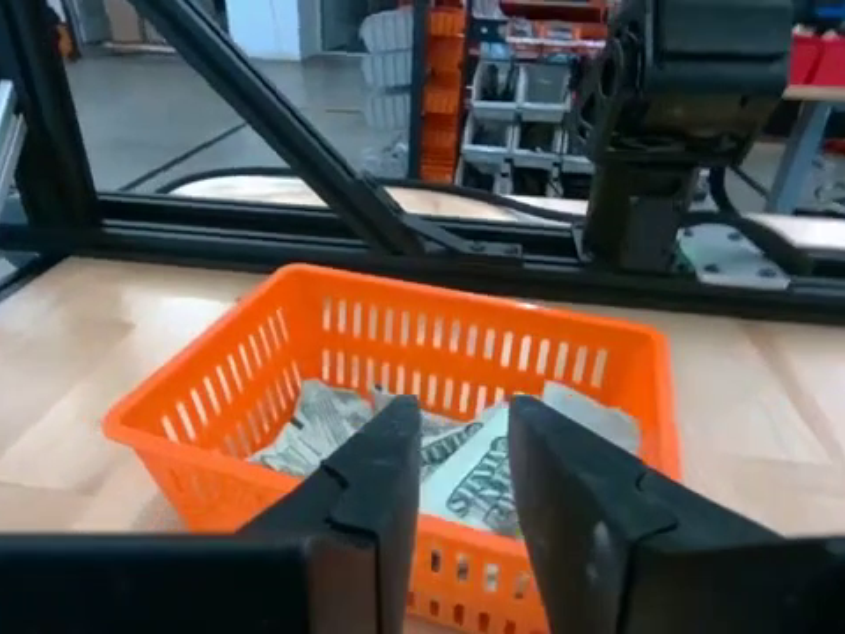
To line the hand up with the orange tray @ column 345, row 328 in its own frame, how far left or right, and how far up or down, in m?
0.037 m to the left and 0.030 m down
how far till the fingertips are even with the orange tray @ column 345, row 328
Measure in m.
0.128 m
